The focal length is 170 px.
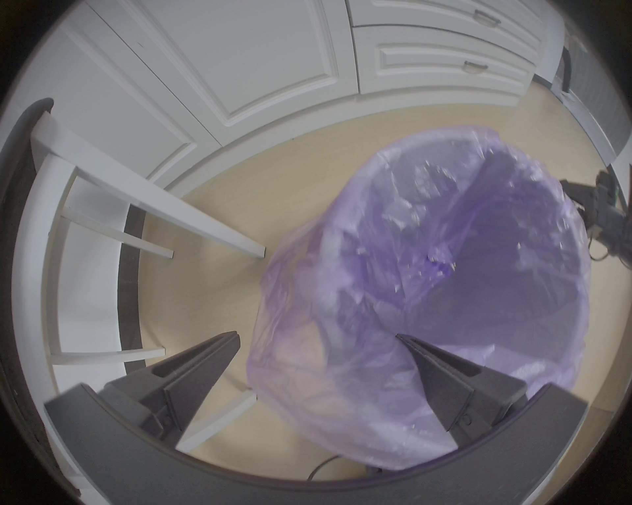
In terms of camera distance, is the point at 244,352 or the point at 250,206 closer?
the point at 244,352

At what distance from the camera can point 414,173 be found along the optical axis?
0.105m

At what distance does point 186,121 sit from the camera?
287 mm

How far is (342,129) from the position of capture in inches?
16.58

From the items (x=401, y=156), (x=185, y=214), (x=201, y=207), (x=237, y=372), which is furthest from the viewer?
(x=201, y=207)

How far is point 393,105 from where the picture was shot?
0.385 metres

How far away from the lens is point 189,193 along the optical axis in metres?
0.522

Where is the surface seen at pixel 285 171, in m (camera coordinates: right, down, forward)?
(-0.083, -0.221, 0.428)

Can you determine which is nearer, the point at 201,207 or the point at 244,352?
the point at 244,352

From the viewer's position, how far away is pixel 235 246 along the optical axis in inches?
11.60

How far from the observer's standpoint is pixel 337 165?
1.294 ft

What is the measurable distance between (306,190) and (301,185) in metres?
0.023

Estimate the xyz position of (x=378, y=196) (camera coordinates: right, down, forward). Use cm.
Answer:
(3.9, -3.6, 9.9)

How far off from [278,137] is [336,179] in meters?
0.236

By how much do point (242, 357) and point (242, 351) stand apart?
1.3 cm

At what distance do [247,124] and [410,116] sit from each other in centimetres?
46.8

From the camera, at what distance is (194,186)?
19.94 inches

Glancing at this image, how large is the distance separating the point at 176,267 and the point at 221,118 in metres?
0.457

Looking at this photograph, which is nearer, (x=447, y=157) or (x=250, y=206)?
(x=447, y=157)

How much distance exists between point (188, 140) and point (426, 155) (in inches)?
21.20

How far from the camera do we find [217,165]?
0.463 m

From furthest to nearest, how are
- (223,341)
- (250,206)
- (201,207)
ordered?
(201,207)
(250,206)
(223,341)

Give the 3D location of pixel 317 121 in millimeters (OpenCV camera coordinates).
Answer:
(4, -378, 413)
